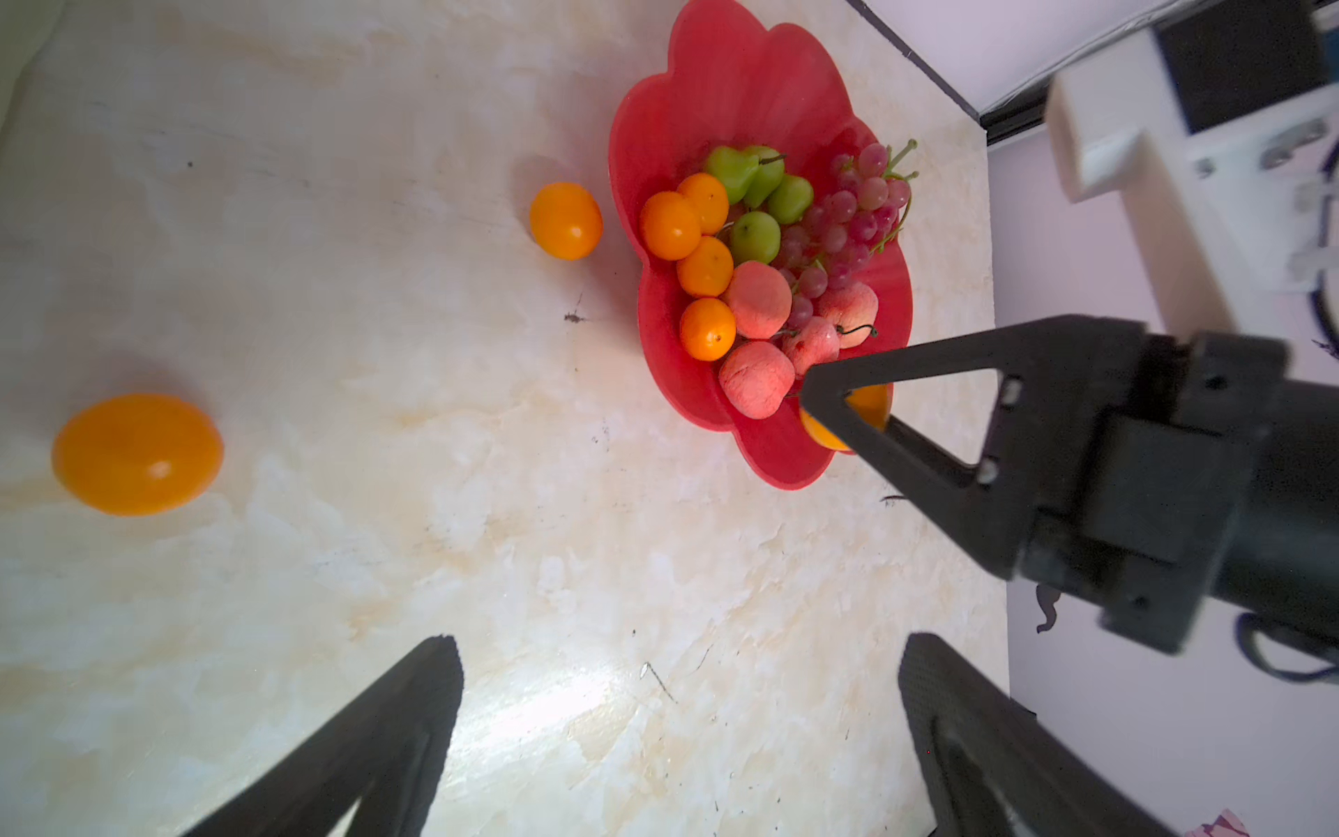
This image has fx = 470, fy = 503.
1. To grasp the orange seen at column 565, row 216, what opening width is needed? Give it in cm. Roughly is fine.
Looks like 3 centimeters.
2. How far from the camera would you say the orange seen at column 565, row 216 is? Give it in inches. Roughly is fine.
Close to 8 inches.
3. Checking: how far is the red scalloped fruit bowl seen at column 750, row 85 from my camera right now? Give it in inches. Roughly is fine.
11 inches, roughly.
